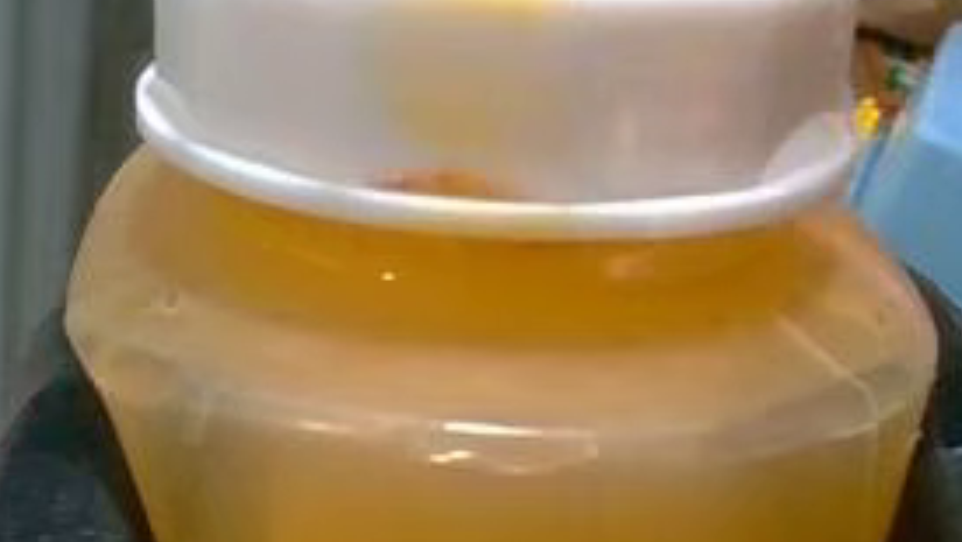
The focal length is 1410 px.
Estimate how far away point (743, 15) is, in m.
0.061
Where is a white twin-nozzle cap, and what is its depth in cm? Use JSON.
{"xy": [418, 43], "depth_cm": 5.9}
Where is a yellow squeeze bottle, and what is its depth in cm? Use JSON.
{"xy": [494, 340], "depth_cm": 6.1}
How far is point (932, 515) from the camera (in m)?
0.067
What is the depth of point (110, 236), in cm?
7.2
